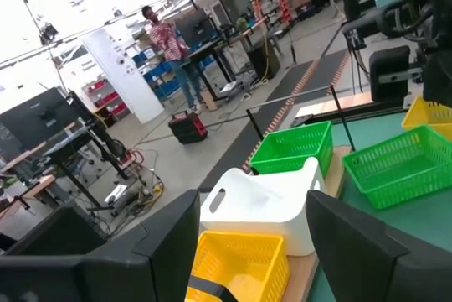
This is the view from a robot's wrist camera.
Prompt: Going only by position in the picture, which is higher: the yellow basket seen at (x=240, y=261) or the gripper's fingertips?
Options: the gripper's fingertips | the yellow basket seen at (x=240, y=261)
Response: the gripper's fingertips

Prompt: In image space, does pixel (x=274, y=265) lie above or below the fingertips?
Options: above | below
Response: below

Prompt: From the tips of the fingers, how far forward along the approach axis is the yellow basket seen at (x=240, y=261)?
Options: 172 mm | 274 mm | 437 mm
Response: 274 mm

